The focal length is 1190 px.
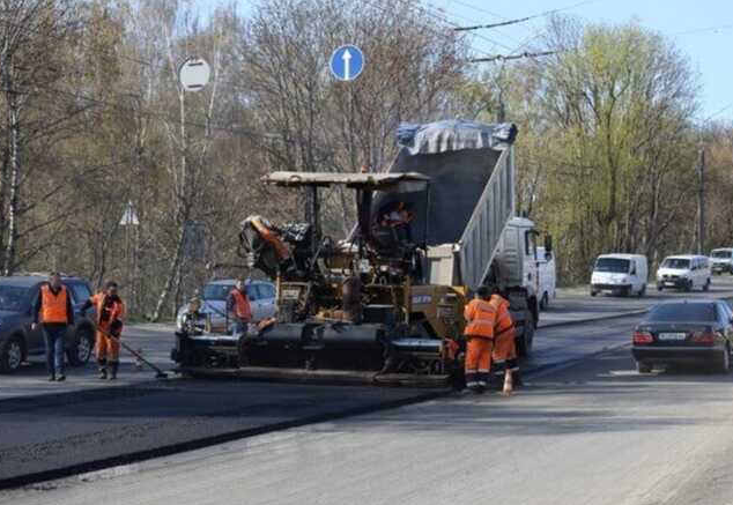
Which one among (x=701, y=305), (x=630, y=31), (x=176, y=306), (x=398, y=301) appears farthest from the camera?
(x=630, y=31)

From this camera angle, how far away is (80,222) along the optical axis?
40811mm

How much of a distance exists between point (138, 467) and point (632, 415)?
22.1ft

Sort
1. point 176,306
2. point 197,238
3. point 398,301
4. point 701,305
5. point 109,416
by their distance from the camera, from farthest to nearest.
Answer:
point 176,306
point 197,238
point 701,305
point 398,301
point 109,416

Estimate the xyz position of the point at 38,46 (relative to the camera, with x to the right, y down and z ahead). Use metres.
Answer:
(-8.86, -5.56, 32.21)

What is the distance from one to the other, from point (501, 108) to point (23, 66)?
13665mm

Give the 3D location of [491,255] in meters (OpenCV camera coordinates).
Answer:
(2.18, 0.06, 20.72)

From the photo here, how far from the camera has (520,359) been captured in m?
23.3

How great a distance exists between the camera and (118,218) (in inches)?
1633

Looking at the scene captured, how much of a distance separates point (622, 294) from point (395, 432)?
42.1 metres

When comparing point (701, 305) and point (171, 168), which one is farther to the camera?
point (171, 168)

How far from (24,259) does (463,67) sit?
15.7m

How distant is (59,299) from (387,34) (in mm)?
21749

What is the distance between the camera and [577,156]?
65117 mm

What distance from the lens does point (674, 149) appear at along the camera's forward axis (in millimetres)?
69179

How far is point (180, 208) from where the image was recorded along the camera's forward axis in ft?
138

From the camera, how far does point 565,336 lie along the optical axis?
30597mm

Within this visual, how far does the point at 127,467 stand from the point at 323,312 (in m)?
7.54

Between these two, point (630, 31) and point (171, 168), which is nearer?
point (171, 168)

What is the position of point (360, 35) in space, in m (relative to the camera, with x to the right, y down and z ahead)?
(-0.21, -7.03, 38.55)

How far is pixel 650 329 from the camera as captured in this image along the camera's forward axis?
20877 mm

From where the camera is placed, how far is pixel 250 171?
45.9 m

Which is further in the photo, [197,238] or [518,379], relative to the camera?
[197,238]
